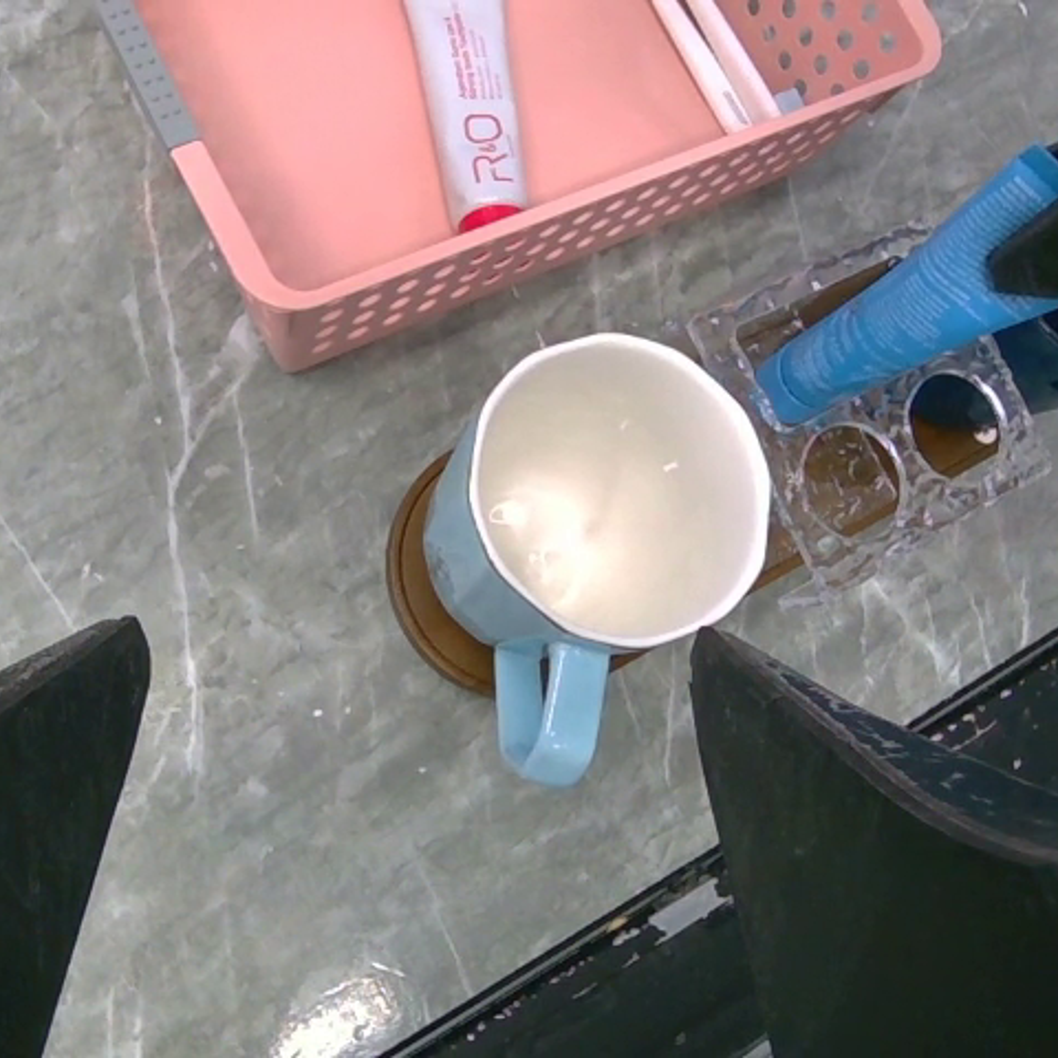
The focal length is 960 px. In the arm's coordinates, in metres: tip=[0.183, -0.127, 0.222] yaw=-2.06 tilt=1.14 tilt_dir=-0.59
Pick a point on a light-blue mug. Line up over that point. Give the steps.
Light-blue mug: at (596, 534)
Spot straight below the gripper: (308, 716)
Offset right in the image ≈ 0.095 m
Offset up in the image ≈ 0.063 m
Image right, in the arm's axes = (cos(yaw), sin(yaw)) = (cos(-2.06), sin(-2.06)) = (-0.470, -0.883)
Image up, in the arm's axes = (-sin(yaw), cos(yaw)) = (0.883, -0.470)
Move = offset right · image right + offset up · image up = 0.095 · (-0.470, -0.883) + 0.063 · (0.883, -0.470) = (0.011, -0.113) m
Goal = tip + move = (0.183, -0.127) + (0.011, -0.113) = (0.194, -0.240) m
Length of the move = √(0.011² + (-0.113)²) = 0.114 m
Lined up before moving (within 0.02 m)? 0.114 ≥ 0.02, so no
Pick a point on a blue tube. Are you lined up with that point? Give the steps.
Blue tube: at (933, 307)
Spot straight below the gripper: (308, 716)
Offset right in the image ≈ 0.168 m
Offset up in the image ≈ 0.117 m
Image right, in the arm's axes = (cos(yaw), sin(yaw)) = (cos(-2.06), sin(-2.06)) = (-0.470, -0.883)
Image up, in the arm's axes = (-sin(yaw), cos(yaw)) = (0.883, -0.470)
Move = offset right · image right + offset up · image up = 0.168 · (-0.470, -0.883) + 0.117 · (0.883, -0.470) = (0.024, -0.203) m
Goal = tip + move = (0.183, -0.127) + (0.024, -0.203) = (0.207, -0.330) m
Length of the move = √(0.024² + (-0.203)²) = 0.204 m
Lined up (within 0.02 m)? 0.204 ≥ 0.02, so no
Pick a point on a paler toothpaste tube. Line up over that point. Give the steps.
Paler toothpaste tube: at (486, 98)
Spot straight below the gripper: (308, 716)
Offset right in the image ≈ 0.058 m
Offset up in the image ≈ 0.249 m
Image right, in the arm's axes = (cos(yaw), sin(yaw)) = (cos(-2.06), sin(-2.06)) = (-0.470, -0.883)
Image up, in the arm's axes = (-sin(yaw), cos(yaw)) = (0.883, -0.470)
Move = offset right · image right + offset up · image up = 0.058 · (-0.470, -0.883) + 0.249 · (0.883, -0.470) = (0.193, -0.168) m
Goal = tip + move = (0.183, -0.127) + (0.193, -0.168) = (0.376, -0.295) m
Length of the move = √(0.193² + (-0.168)²) = 0.256 m
Lined up before moving (within 0.02 m)? 0.256 ≥ 0.02, so no
